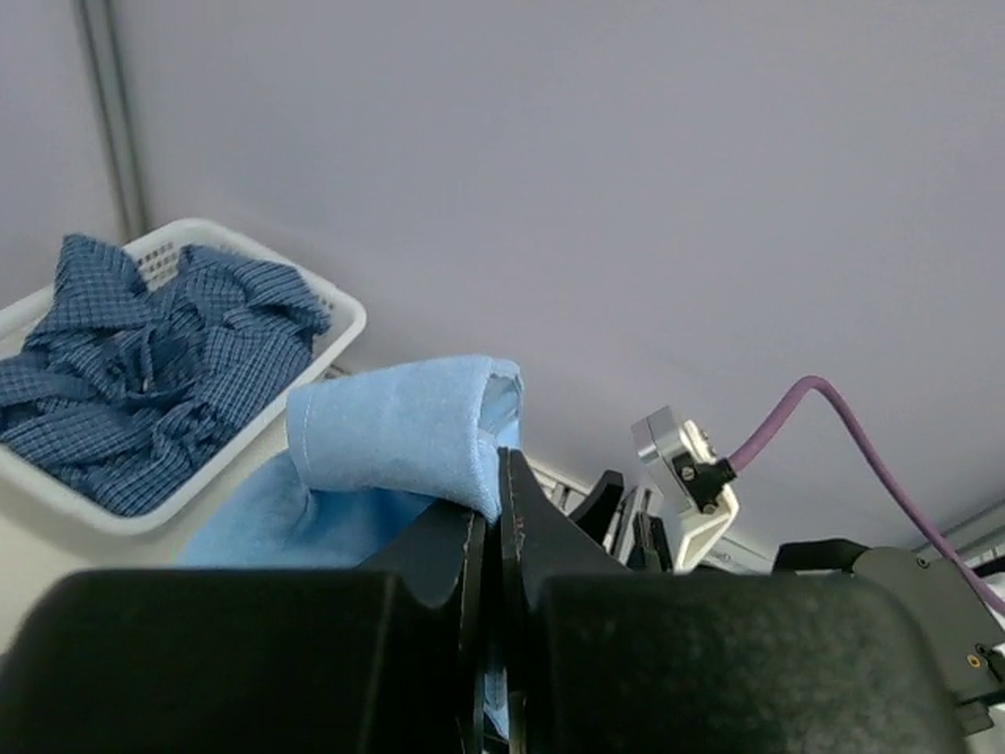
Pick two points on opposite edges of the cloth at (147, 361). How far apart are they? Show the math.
True span ~ 22.4 cm
Edges: (50, 310), (252, 416)
Span in the image = sqrt((252 - 50)**2 + (416 - 310)**2) = 228 px
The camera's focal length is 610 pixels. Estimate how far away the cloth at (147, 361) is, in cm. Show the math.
Distance = focal length * true span / span in the image = 610 * 22.4 / 228 = 59.9 cm
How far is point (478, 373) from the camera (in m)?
0.114
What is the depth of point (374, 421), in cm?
11.8
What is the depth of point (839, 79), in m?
0.437
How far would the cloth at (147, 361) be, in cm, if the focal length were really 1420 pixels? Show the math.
Distance = focal length * true span / span in the image = 1420 * 22.4 / 228 = 139.5 cm
